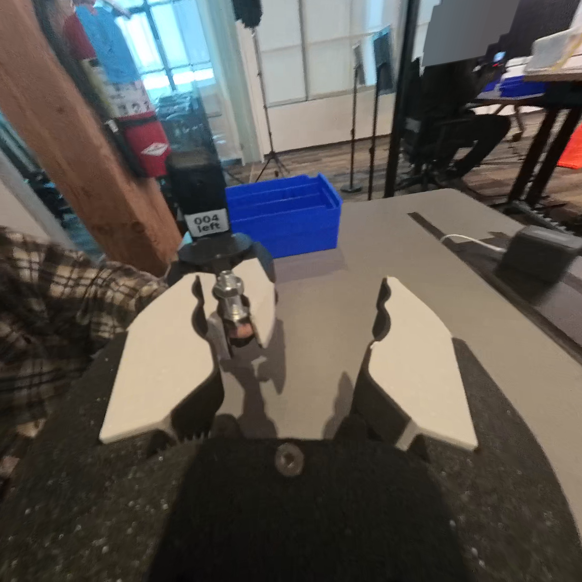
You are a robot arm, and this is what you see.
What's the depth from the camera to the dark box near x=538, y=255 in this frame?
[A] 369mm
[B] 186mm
A

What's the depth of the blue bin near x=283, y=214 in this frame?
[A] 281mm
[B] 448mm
B

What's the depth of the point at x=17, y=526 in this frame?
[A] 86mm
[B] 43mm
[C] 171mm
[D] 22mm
B

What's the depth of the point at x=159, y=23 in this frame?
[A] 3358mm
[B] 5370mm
A

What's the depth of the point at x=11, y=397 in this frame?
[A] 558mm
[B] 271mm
B

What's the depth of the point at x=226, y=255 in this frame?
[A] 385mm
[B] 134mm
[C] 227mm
C

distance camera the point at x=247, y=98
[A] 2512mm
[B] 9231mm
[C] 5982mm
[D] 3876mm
D

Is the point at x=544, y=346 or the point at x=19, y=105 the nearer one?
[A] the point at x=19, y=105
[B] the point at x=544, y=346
B

